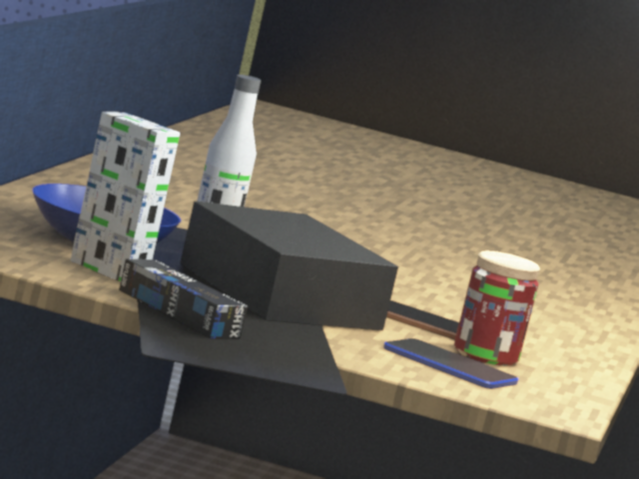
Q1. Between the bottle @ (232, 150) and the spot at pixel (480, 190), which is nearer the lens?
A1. bottle @ (232, 150)

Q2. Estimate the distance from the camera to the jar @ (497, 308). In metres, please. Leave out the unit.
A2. 2.92

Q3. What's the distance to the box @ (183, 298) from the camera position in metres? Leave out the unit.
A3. 2.78

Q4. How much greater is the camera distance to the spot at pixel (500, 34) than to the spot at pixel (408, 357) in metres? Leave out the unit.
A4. 1.62

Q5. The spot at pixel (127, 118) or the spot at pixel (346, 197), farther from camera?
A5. spot at pixel (346, 197)

